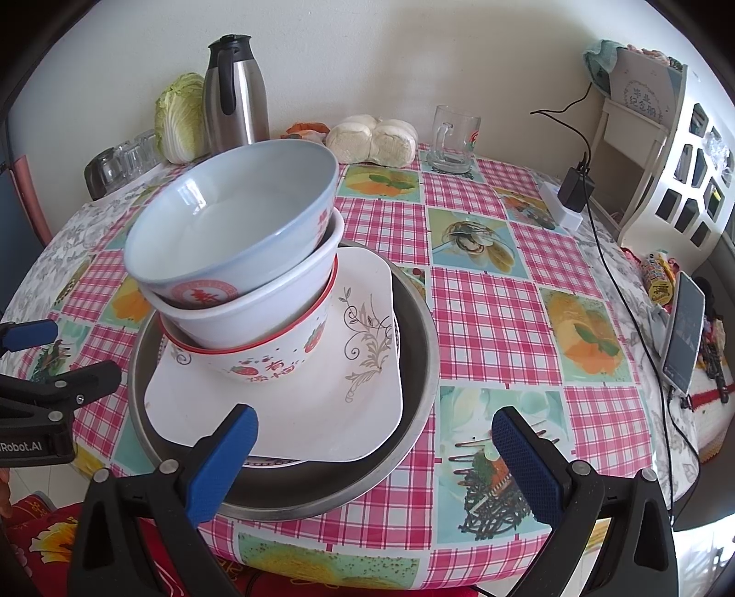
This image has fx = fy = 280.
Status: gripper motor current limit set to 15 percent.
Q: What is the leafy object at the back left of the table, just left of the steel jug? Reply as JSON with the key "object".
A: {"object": "napa cabbage"}
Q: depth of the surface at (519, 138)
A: I'd estimate 506 mm.
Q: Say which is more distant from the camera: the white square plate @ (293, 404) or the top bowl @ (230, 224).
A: The white square plate is the more distant one.
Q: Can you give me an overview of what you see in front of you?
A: I see a table with a patterned cloth, holding a metal basin that contains a white plate and a stack of bowls. Behind them are a cabbage, a steel jug, some white bread-like buns and a glass mug against a pale wall. On the right there are black cables, a white rack and a tilted device with a screen.
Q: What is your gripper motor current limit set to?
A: My gripper motor current limit is set to 15 percent.
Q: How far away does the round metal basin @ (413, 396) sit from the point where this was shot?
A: It's about 166 mm away.
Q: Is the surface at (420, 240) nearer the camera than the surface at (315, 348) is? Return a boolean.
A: false
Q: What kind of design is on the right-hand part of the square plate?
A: It has a swirling floral design in brownish and dark lines.
